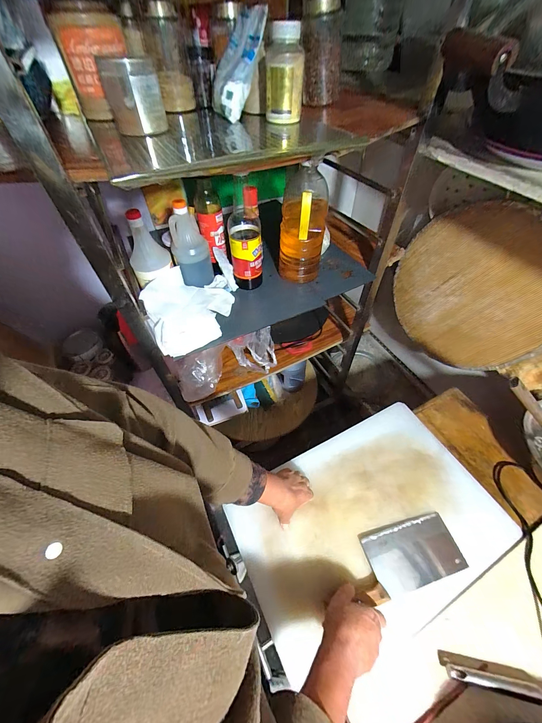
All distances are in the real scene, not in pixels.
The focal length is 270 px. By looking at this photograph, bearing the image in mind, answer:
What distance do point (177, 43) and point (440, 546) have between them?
1.084 m

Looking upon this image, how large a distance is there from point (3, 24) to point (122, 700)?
0.825 meters

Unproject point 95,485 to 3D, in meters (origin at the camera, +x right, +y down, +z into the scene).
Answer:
(-0.126, 0.089, 0.193)

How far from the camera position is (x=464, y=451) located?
671 millimetres

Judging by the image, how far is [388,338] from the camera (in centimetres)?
129.4

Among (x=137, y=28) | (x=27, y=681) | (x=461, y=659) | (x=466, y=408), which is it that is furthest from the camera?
(x=466, y=408)

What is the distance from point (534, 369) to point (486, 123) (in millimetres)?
575

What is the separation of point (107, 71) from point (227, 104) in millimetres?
199

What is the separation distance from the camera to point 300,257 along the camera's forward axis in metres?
0.674

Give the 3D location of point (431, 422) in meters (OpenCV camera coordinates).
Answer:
(0.425, 0.162, 0.714)

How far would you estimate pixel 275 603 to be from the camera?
1.599 ft

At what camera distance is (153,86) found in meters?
0.415

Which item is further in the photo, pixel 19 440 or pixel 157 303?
pixel 157 303

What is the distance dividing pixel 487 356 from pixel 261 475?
713 millimetres

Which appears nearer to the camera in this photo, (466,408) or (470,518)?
(470,518)

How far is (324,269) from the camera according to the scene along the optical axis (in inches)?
30.52

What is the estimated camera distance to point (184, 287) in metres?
0.649

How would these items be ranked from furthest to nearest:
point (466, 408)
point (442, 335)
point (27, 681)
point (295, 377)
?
point (295, 377) > point (442, 335) > point (466, 408) > point (27, 681)

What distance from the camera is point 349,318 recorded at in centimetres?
109.4

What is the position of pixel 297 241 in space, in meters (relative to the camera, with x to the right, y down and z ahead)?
(0.063, -0.286, 0.644)

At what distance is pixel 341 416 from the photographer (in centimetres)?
124.1

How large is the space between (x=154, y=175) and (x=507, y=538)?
2.932 feet

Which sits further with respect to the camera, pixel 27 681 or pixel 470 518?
pixel 470 518
